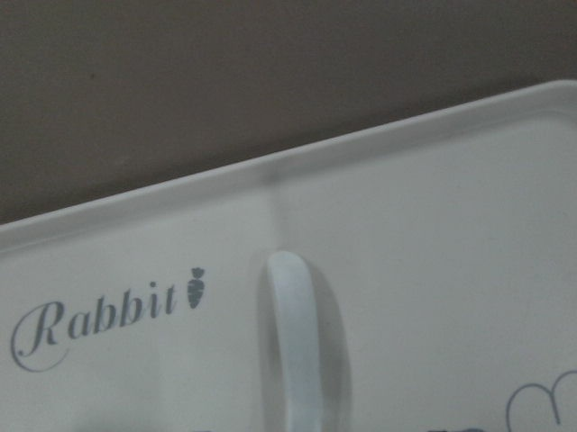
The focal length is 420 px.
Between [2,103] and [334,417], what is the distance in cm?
19.7

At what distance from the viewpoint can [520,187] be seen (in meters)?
0.182

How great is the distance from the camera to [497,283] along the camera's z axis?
7.12 inches

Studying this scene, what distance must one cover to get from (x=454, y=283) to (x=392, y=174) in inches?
2.13

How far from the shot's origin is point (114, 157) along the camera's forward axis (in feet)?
0.594

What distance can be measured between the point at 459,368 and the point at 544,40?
5.85 inches

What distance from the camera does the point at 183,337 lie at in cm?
17.9

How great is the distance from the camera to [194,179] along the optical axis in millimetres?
172

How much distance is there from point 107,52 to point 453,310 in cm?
18.6

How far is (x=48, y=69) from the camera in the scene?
0.595ft

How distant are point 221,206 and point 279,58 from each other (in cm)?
6.9

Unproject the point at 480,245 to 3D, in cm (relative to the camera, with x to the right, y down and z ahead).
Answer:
(8.3, 1.2, 18.1)

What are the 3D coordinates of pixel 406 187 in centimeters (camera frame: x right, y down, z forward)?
(5.1, -1.3, 18.1)

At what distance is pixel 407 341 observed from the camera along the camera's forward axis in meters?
0.180

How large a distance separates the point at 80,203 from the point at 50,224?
1.5 centimetres

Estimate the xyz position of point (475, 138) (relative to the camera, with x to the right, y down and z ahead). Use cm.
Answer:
(8.1, -3.5, 18.2)

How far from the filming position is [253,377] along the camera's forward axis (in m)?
0.179

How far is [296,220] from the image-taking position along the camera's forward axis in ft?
0.592
